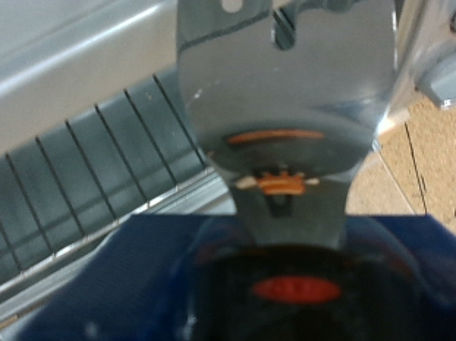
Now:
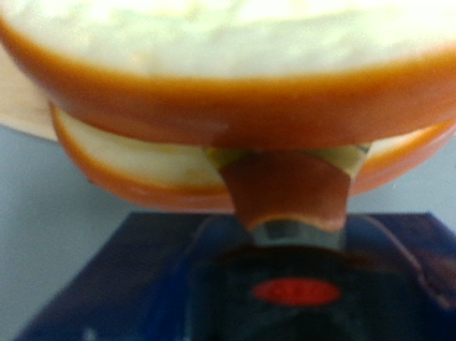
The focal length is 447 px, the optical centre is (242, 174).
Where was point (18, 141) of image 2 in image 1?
out of view
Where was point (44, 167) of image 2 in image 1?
out of view
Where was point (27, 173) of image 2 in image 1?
out of view
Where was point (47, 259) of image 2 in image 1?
out of view
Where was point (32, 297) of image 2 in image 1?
out of view
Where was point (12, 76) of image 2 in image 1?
out of view
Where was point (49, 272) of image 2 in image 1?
out of view
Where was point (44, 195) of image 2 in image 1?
out of view
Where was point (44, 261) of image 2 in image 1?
out of view
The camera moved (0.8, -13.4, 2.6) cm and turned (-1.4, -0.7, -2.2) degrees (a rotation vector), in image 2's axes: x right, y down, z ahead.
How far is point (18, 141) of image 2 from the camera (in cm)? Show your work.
Same point in image 1: out of view, so can't triangulate
Estimated depth ≈ 12.8 cm
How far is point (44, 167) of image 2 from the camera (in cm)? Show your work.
Same point in image 1: out of view, so can't triangulate
Estimated depth ≈ 12.6 cm
